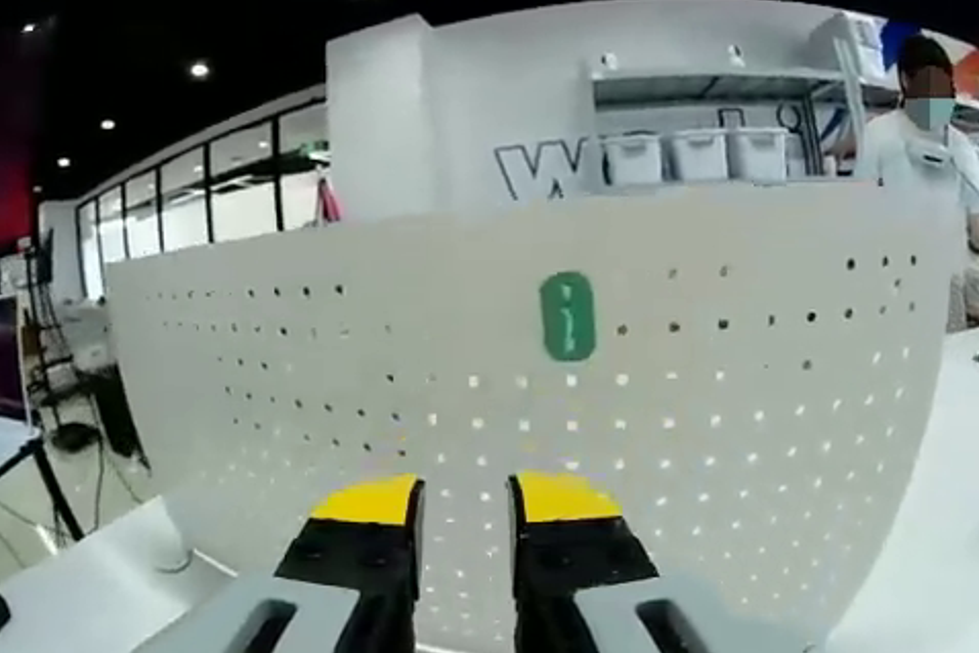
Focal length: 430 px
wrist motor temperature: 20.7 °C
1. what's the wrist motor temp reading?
20.7 °C
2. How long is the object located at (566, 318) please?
Approximately 45 mm
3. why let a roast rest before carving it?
Resting lets the juices settle back into the meat so less runs out when you slice it.
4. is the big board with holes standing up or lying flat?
Standing upright
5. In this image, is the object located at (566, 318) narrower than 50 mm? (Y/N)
Y
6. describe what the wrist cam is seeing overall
A pale board with rows of small holes fills most of the view, with a green rounded piece on it and two yellow-tipped black gripper fingers in front. Behind it are a wall with a metal shelf of white bins, a row of windows on the left and a person at the right edge. The ceiling is dark with small lights.
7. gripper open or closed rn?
Open
